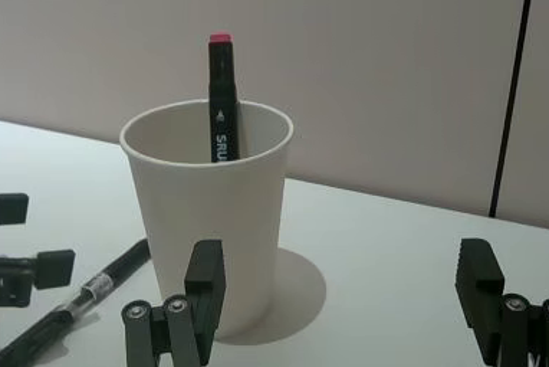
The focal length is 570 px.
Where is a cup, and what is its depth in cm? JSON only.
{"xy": [193, 199], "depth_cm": 26.1}
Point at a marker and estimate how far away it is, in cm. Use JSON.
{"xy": [222, 88], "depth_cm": 31.4}
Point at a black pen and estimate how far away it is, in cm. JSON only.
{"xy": [13, 360], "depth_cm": 28.2}
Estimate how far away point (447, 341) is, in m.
0.310
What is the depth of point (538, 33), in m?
0.373
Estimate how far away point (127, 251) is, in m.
0.383
